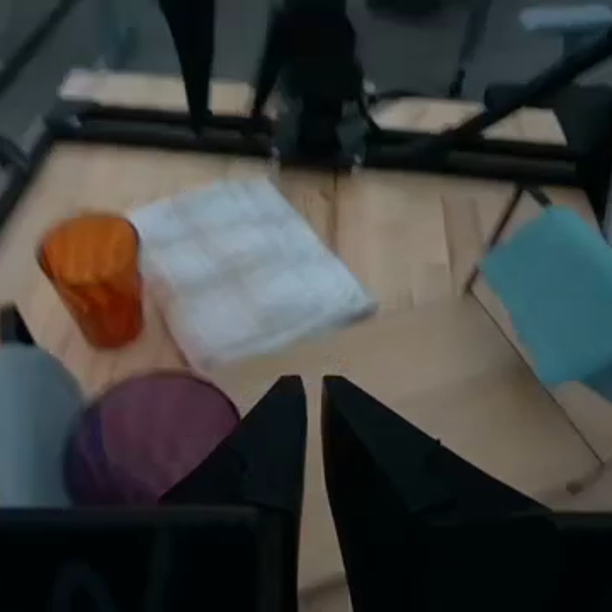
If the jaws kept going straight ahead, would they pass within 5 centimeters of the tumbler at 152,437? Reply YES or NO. NO.
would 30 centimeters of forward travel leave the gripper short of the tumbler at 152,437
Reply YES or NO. NO.
